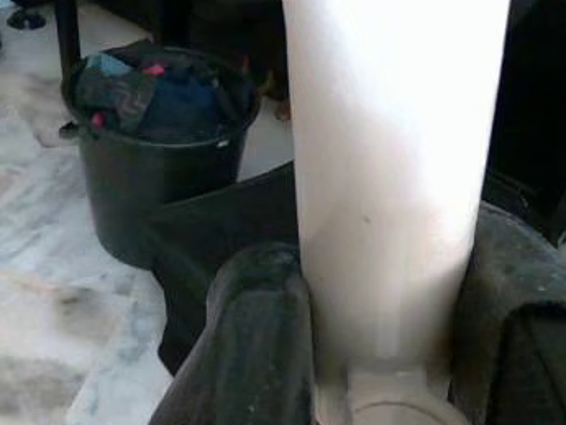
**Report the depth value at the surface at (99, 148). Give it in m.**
roughly 0.952 meters

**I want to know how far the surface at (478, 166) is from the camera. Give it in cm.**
roughly 7.4 centimeters

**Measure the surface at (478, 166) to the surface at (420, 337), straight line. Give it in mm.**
roughly 22 millimeters

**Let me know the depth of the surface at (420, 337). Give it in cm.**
roughly 8.1 centimeters

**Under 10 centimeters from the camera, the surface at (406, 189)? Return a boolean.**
true

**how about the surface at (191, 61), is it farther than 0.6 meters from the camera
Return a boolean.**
true

